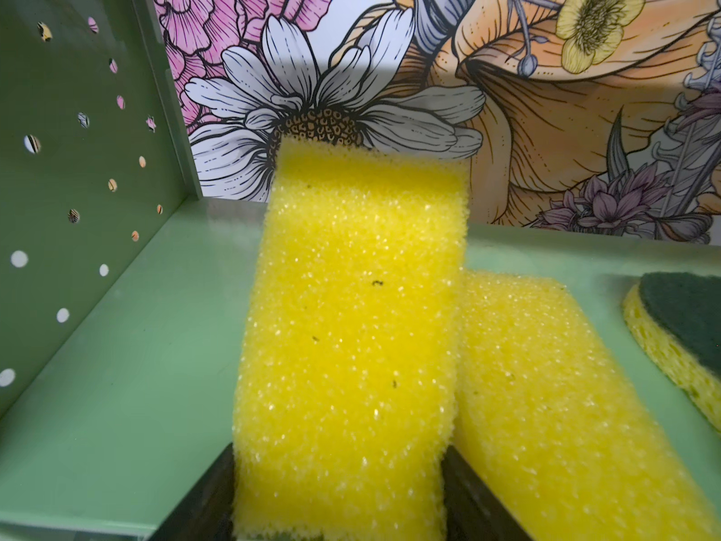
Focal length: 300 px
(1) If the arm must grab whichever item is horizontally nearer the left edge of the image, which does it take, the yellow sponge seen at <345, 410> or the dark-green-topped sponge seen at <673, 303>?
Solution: the yellow sponge
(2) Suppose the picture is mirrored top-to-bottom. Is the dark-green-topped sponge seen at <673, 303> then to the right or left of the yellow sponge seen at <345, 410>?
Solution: right
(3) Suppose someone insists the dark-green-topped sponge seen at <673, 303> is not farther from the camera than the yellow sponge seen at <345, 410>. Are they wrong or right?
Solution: wrong
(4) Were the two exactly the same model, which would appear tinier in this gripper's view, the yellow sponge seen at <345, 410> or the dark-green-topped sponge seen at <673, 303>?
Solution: the dark-green-topped sponge
